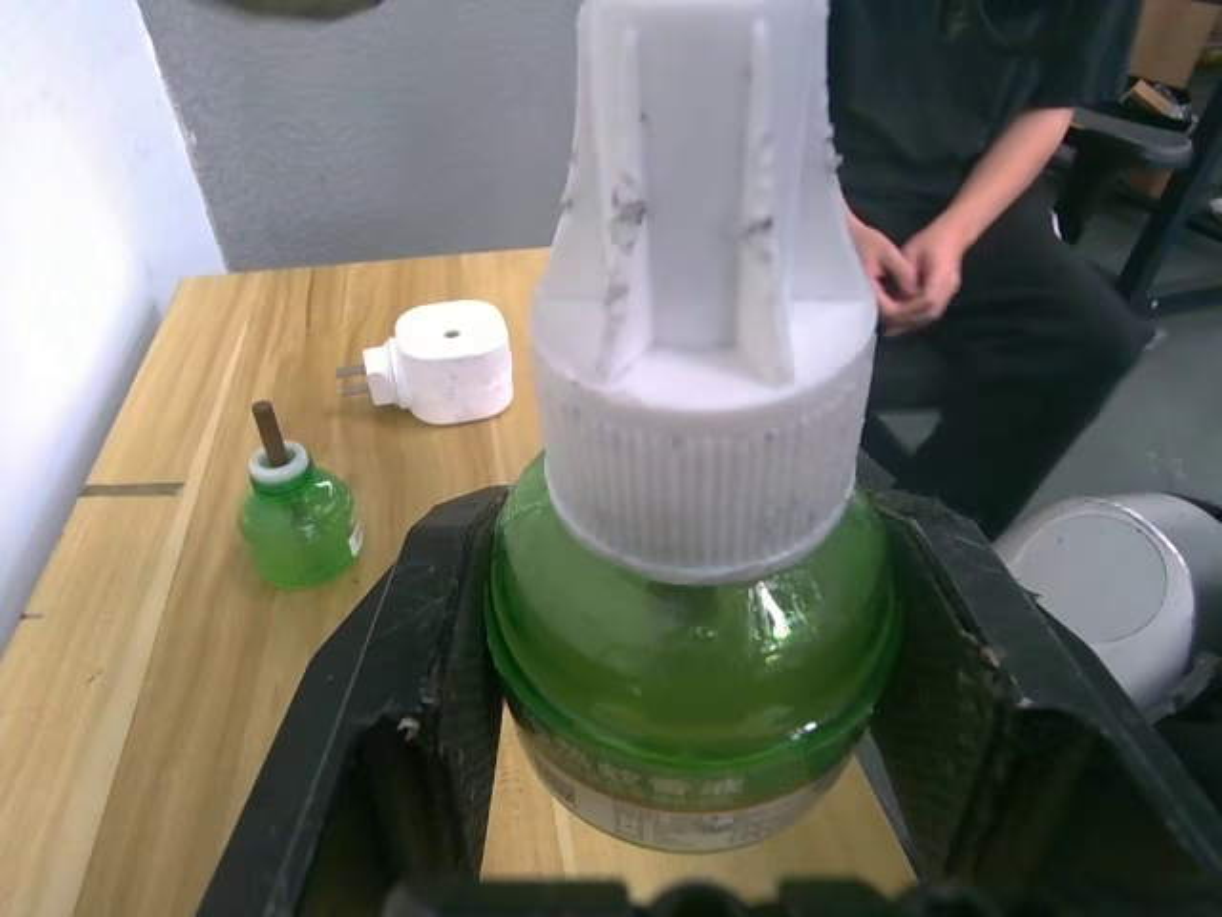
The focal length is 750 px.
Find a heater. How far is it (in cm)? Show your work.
Pixel: (442, 365)
Edges: (416, 307), (433, 425)
Size in the image = √((433 - 416)² + (425 - 307)²) = 119 px
Actual size ≈ 5.9 cm
Depth = focal length × actual size / size in the image = 750 × 5.9 / 119 = 37.2 cm
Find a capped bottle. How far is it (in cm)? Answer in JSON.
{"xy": [692, 633], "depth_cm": 6.3}
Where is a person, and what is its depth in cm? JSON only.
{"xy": [974, 251], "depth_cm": 89.5}
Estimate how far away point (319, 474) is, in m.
0.280
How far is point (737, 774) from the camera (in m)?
0.066
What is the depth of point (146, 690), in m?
0.246
